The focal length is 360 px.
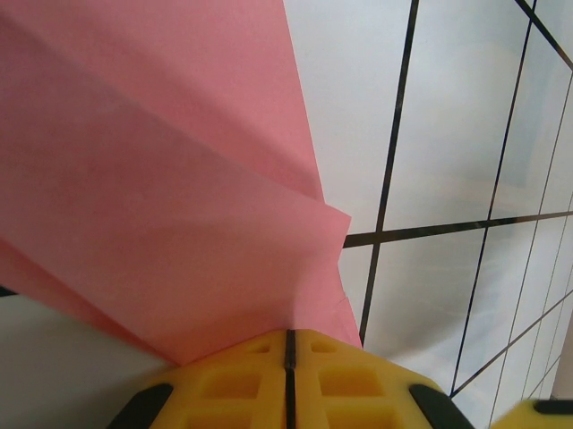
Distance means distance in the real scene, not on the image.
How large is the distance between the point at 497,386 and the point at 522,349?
2.29 inches

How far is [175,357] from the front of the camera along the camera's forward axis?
0.242 ft

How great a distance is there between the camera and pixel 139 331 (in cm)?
6.7

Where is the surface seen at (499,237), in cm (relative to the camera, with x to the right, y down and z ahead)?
(12.1, 1.2, 19.8)

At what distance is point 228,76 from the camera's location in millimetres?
69

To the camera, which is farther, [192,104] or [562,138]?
[562,138]

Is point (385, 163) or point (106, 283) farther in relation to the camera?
point (385, 163)

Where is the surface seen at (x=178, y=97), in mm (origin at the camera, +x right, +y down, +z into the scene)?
(-19, -21, 63)

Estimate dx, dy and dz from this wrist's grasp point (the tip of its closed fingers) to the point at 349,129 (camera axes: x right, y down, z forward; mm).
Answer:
(16, -58, 2)

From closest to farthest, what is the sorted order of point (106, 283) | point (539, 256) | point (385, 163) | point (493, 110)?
point (106, 283) → point (385, 163) → point (493, 110) → point (539, 256)

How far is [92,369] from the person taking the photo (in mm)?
63

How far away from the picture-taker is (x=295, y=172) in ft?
0.28

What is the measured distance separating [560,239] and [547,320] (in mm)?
97

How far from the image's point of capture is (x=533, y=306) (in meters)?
0.30

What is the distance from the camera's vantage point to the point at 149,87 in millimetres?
59

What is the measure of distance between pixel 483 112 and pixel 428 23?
2.32 inches

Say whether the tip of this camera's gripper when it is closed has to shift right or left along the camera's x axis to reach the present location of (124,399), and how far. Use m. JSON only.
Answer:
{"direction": "left", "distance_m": 0.033}

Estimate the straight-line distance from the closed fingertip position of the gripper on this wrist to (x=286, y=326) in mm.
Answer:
5

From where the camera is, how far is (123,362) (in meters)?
0.07

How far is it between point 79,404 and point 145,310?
0.75 inches

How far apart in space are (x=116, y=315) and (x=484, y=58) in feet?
0.52

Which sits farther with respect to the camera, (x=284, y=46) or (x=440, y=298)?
(x=440, y=298)

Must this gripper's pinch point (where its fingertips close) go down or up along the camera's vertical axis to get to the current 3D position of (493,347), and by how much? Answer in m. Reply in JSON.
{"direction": "down", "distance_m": 0.055}

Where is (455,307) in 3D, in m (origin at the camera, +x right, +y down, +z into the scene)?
(0.085, 0.045, 0.175)

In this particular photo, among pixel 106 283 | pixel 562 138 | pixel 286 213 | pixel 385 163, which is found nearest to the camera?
pixel 106 283

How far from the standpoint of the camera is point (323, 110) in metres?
0.09

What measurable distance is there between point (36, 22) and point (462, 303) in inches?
7.73
